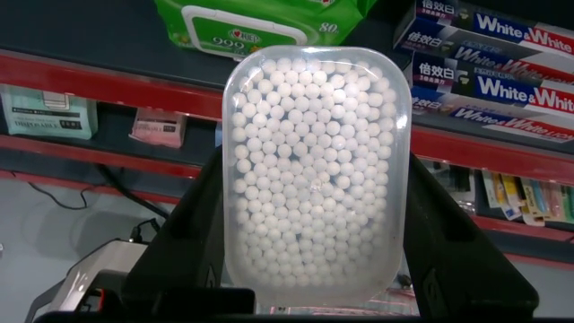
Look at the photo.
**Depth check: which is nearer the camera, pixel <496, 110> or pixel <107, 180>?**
pixel <496, 110>

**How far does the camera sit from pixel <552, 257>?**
roughly 110.3 centimetres

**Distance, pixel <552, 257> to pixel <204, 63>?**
roughly 142.0 centimetres

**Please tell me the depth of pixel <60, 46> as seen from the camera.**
roughly 32.9 centimetres

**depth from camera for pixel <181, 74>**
roughly 33.2 centimetres

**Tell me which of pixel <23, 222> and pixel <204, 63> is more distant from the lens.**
pixel <23, 222>

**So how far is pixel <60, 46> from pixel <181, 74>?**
roughly 13.5 centimetres

